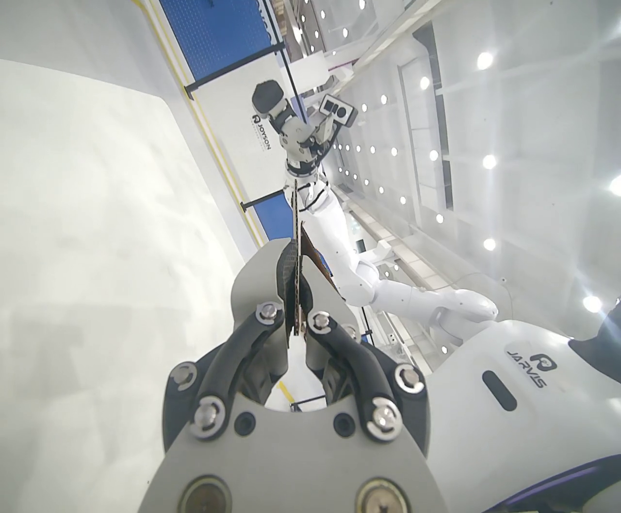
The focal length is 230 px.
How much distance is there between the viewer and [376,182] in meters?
6.576

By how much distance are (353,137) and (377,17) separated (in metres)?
2.848

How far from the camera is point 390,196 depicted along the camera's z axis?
6.142 meters

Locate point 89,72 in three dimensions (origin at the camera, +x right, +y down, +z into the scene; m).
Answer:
(-1.116, -1.012, 1.122)

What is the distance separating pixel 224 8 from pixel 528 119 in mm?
3875

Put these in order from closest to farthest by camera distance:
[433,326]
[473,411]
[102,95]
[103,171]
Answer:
[103,171] < [102,95] < [473,411] < [433,326]

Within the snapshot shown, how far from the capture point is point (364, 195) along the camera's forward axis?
7.129 meters

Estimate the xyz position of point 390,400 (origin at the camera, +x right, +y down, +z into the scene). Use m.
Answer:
(0.027, 0.040, 0.065)

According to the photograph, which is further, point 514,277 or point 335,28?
point 335,28

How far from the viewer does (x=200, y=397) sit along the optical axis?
6.2cm

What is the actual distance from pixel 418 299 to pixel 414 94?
209.81 inches

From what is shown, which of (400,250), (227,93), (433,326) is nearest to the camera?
(433,326)

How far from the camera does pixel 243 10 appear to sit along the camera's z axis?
7.184ft

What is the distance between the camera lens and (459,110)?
3.636 meters

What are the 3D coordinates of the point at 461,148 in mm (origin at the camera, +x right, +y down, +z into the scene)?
(2852, -1944, 3867)

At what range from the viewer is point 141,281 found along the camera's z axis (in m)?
0.309

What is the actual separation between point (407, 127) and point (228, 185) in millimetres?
4103

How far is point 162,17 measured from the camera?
2.219m

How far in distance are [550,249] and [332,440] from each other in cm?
471.1

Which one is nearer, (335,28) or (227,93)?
(227,93)

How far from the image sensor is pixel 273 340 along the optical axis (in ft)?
0.282

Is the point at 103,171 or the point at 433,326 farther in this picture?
the point at 433,326

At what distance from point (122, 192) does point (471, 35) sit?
16.015 feet
